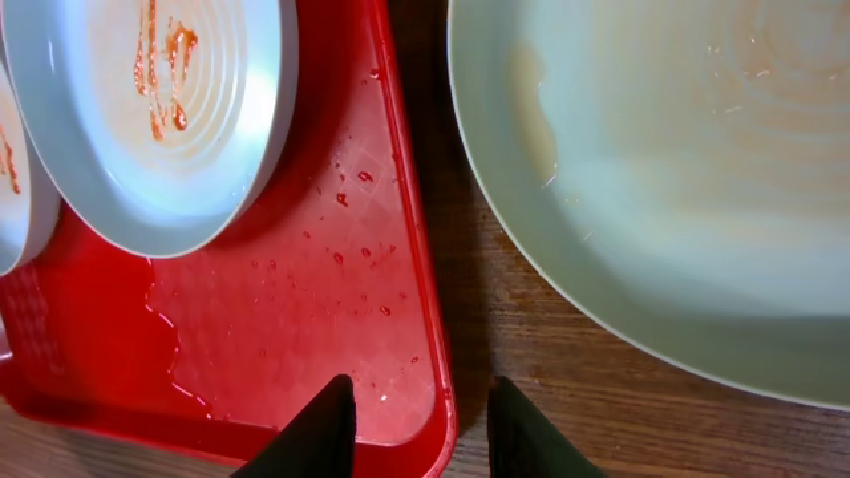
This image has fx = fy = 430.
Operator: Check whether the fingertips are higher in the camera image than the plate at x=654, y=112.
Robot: no
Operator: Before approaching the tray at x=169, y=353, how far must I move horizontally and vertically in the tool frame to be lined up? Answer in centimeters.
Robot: left by 14.6cm, down by 9.3cm
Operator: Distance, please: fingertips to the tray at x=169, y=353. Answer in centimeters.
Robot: approximately 21.3cm
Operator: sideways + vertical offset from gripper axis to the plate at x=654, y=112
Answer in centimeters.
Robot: right by 6.5cm, up by 5.3cm
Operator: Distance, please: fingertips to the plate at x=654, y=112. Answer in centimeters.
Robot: approximately 9.9cm
